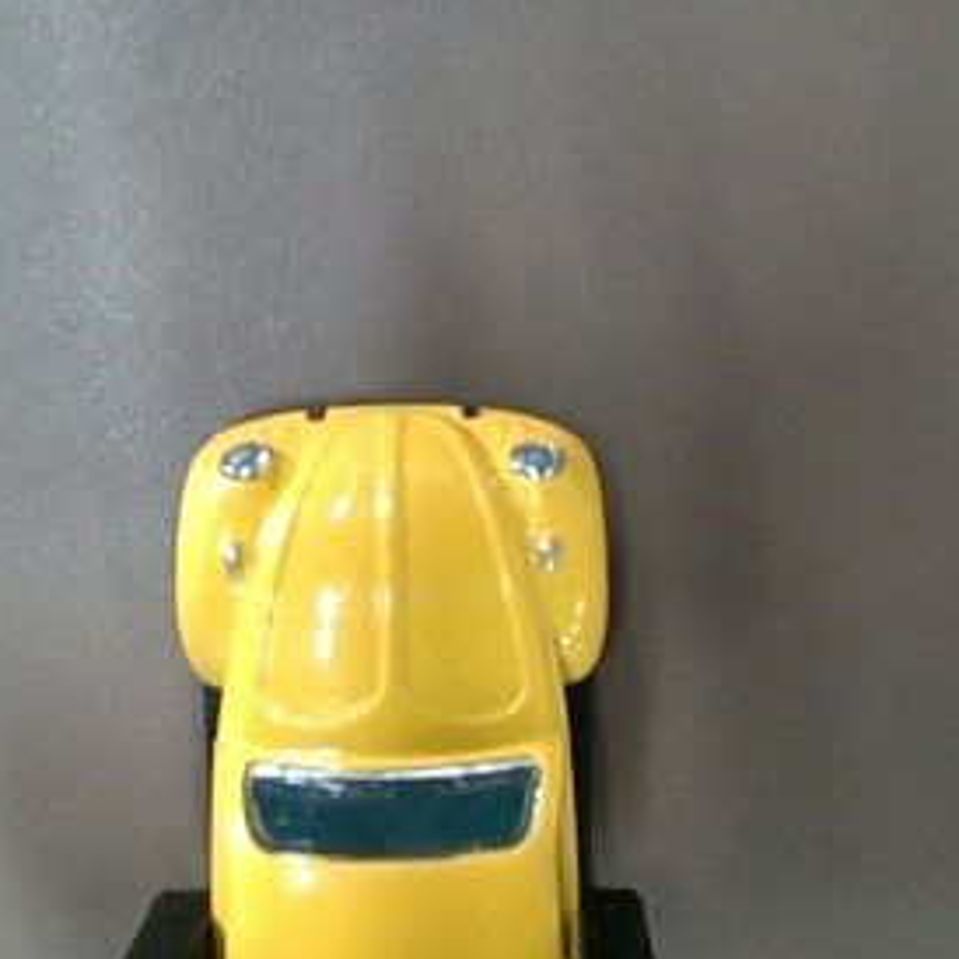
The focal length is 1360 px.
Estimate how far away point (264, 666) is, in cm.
13.8
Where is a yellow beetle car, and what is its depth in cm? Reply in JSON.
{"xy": [393, 820], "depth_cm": 13.3}
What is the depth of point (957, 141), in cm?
15.8
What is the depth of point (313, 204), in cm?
15.8
